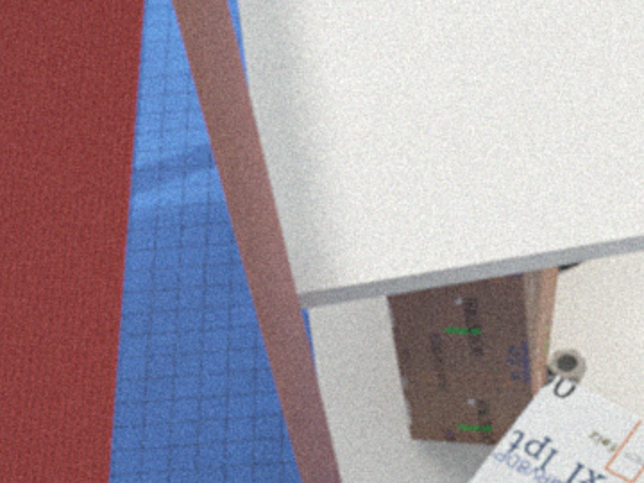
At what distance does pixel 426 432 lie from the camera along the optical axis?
2.988 feet

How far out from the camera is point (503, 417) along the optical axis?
2.919 feet

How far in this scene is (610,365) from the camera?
3.052ft

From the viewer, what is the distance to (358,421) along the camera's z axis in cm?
93.0
